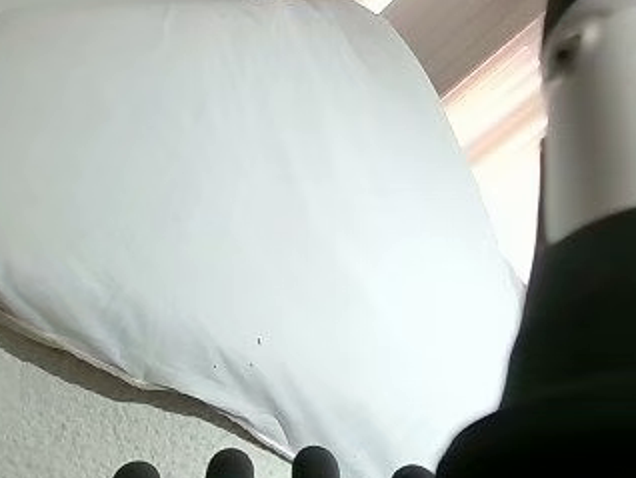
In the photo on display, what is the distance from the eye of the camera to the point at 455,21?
322.2 cm

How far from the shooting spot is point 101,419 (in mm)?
388

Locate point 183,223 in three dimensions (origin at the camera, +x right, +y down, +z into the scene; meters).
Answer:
(-0.106, -0.012, 0.477)

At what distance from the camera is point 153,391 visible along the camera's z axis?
407mm

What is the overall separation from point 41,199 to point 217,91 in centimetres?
24.9

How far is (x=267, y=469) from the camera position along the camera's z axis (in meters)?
0.397

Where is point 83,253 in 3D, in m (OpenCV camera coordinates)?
(-0.163, 0.010, 0.415)

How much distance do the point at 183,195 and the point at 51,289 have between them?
13.9 centimetres

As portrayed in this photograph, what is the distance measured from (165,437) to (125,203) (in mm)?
176

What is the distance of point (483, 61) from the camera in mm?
3527

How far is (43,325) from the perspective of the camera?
1.275ft

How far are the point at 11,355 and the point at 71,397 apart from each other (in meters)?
0.049

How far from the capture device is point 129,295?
1.381 feet

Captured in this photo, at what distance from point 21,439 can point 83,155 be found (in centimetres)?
20.6

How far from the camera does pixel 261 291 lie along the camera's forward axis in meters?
0.479

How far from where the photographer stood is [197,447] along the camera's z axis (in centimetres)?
38.9

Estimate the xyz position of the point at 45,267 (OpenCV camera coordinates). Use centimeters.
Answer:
(-18.2, 1.8, 39.6)

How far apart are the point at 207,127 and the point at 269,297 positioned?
7.05 inches
